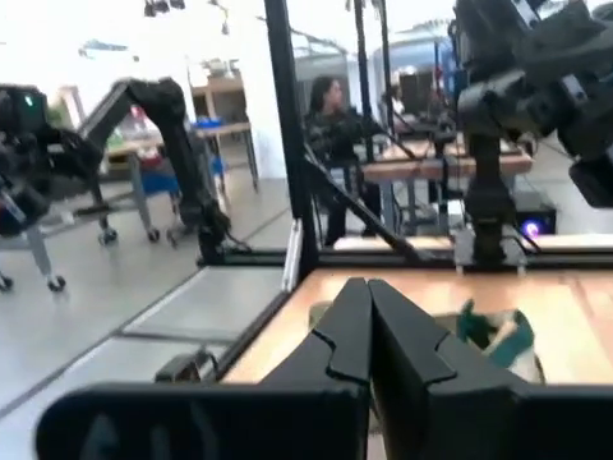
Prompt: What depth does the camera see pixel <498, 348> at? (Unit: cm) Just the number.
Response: 28.9

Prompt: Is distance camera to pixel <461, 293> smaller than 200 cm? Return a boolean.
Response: True

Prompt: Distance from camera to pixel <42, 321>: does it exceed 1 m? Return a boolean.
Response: True

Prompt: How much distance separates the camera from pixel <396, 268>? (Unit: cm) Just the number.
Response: 81.6

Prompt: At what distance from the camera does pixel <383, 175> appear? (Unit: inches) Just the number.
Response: 81.1

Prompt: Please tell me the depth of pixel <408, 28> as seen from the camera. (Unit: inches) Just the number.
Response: 172.7

